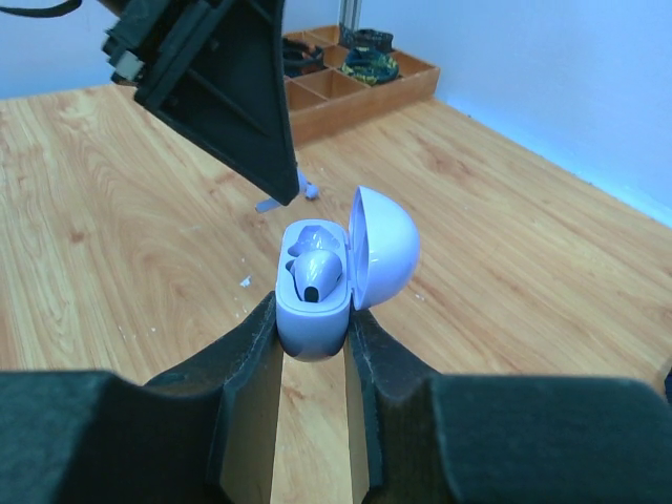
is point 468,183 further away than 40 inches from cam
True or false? False
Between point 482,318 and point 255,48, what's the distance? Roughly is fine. They're about 12 inches apart.
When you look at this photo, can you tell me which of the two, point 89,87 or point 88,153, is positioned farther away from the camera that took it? Point 89,87 lies farther out.
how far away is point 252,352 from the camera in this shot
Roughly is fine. 4 inches.
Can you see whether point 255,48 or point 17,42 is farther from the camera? Probably point 17,42.
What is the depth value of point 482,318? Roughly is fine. Its depth is about 14 inches.
